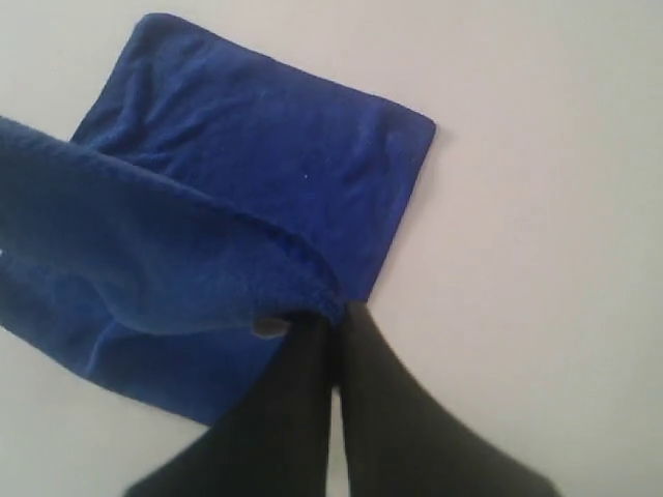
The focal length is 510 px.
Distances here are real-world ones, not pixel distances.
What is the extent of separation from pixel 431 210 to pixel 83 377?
0.312 metres

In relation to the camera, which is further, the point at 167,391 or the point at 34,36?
the point at 34,36

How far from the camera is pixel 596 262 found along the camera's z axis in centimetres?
42.0

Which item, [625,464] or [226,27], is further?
[226,27]

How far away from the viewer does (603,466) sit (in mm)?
377

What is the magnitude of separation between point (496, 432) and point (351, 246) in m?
0.177

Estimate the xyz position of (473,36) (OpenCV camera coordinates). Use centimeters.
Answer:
(13.6, -17.8, 48.5)

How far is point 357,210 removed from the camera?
1.393 feet

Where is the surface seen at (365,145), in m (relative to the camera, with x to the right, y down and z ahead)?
(0.031, -0.070, 0.450)

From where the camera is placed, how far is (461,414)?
0.391 metres

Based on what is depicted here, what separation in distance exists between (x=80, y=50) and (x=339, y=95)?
253 mm

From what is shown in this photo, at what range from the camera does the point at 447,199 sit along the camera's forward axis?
1.444 feet

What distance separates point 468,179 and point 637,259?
148 mm

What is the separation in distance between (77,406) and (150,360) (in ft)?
0.216

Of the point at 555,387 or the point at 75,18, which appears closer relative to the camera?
the point at 555,387

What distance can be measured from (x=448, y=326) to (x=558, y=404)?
0.098 metres

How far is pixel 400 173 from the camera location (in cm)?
44.3

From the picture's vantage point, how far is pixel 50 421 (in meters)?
0.400

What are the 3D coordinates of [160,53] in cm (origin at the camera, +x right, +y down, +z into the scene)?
(-16.1, -16.3, 48.6)

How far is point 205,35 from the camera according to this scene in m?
0.492

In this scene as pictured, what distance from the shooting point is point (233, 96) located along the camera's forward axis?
0.470 m
